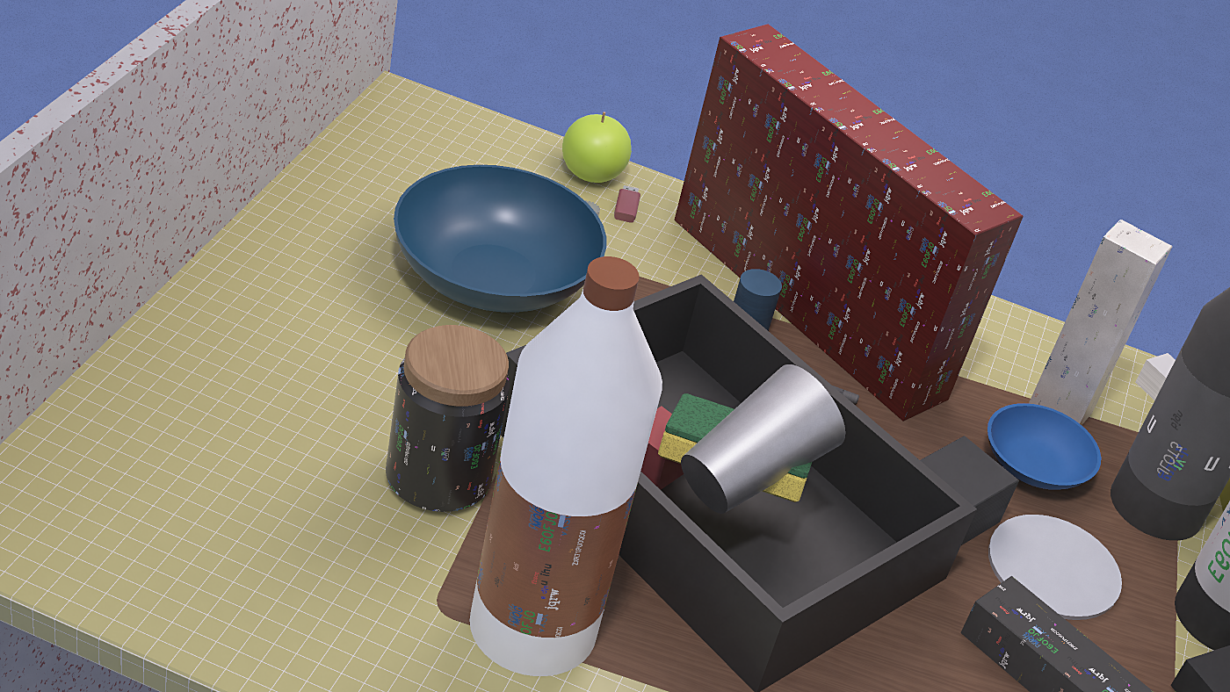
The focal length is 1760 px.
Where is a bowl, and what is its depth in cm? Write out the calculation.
Location: (1043, 446)
Edges: (988, 424), (1097, 470)
Apparent size = sqrt((1097 - 988)^2 + (470 - 424)^2) = 118 px
True size: about 9.3 cm
Distance = focal length * true size / apparent size = 1760 * 9.3 / 118 = 138.7 cm
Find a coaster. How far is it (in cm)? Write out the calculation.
Location: (1057, 565)
Edges: (995, 529), (1117, 598)
Apparent size = sqrt((1117 - 995)^2 + (598 - 529)^2) = 140 px
True size: about 10.2 cm
Distance = focal length * true size / apparent size = 1760 * 10.2 / 140 = 128.2 cm
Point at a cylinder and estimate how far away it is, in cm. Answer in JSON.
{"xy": [758, 295], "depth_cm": 145.1}
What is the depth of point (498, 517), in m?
1.108
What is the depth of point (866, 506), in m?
1.337
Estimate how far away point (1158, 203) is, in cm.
318.6
